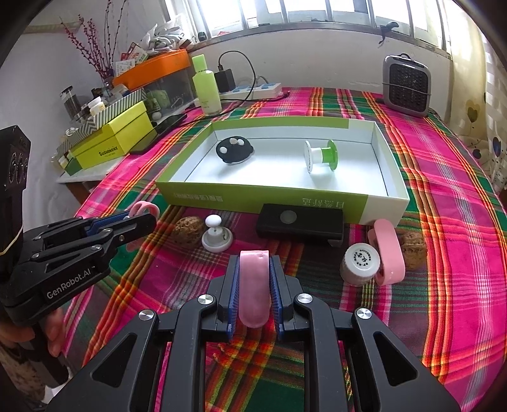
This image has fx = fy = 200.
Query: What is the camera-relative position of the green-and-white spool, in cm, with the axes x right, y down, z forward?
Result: (7.0, -5.8, 18.6)
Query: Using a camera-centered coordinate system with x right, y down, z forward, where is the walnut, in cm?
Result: (-5.1, 1.4, 15.2)
